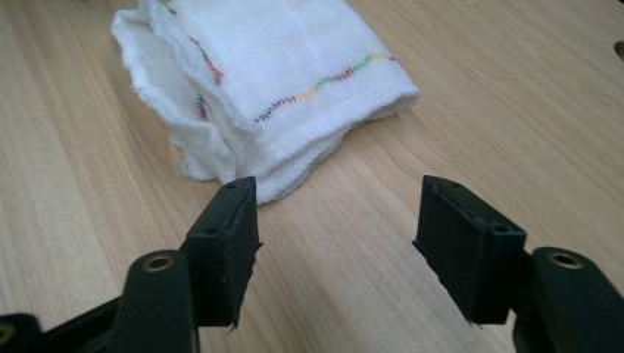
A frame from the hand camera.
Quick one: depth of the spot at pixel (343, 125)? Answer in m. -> roughly 0.169 meters
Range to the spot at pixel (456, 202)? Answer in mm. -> roughly 83 millimeters
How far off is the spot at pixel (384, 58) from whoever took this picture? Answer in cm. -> roughly 18.2 centimeters
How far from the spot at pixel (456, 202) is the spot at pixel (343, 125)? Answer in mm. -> roughly 95 millimeters
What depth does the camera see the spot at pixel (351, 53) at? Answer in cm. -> roughly 18.2 centimeters
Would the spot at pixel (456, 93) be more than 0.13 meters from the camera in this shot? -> yes
